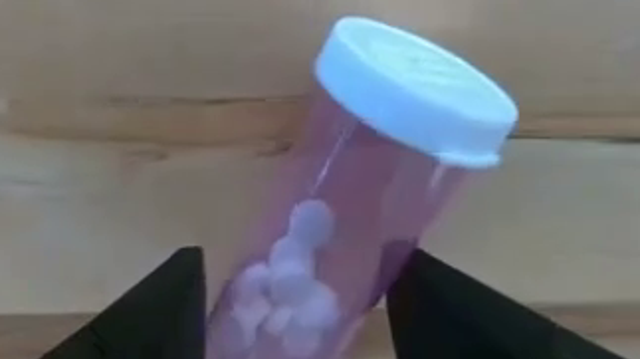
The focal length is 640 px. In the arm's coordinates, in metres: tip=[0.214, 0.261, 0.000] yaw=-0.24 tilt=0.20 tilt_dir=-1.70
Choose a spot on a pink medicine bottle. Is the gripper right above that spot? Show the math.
Pink medicine bottle: at (337, 233)
Where the gripper would land: (306, 270)
Gap right in the image ≈ 0.003 m
Gap up in the image ≈ 0.013 m
Image right, in the arm's axes = (cos(yaw), sin(yaw)) = (cos(-0.24), sin(-0.24)) = (0.971, -0.238)
Image up, in the arm's axes = (-sin(yaw), cos(yaw)) = (0.238, 0.971)
Move = gap right × image right + gap up × image up = 0.003 × (0.971, -0.238) + 0.013 × (0.238, 0.971) = (0.006, 0.012) m
Goal = tip + move = (0.214, 0.261) + (0.006, 0.012) = (0.220, 0.273) m
Distance to move = √(0.006² + 0.012²) = 0.013 m
Lined up (within 0.02 m)? 0.013 < 0.02, so yes
